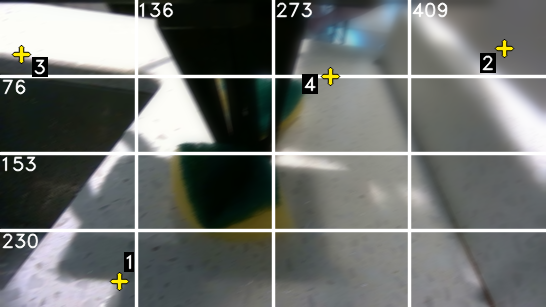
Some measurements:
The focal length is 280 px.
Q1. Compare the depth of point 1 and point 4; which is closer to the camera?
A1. Point 1

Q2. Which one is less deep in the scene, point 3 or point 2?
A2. Point 2

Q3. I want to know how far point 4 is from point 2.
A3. Roughly 0.101m

